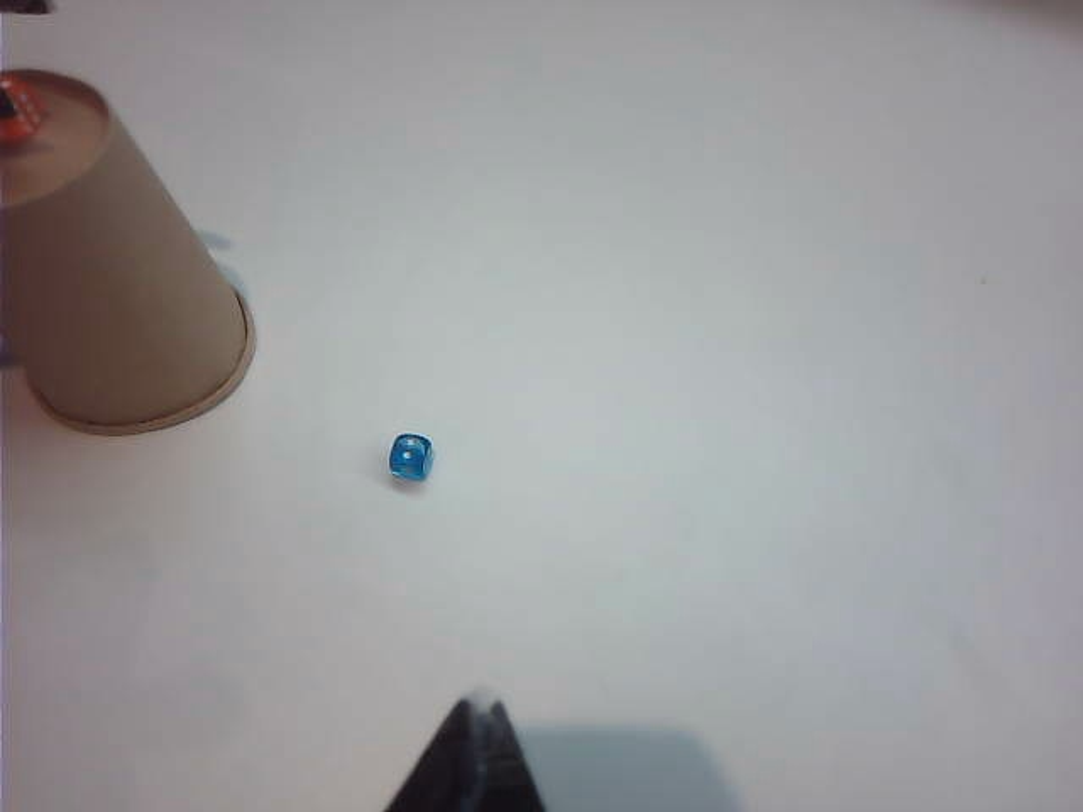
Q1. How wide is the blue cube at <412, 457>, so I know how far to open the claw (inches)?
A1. 0.5 inches

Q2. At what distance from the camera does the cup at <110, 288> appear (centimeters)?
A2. 21.6 centimeters

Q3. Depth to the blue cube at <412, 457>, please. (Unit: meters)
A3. 0.249 meters

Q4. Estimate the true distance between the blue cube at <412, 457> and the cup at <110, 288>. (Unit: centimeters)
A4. 9.8 centimeters

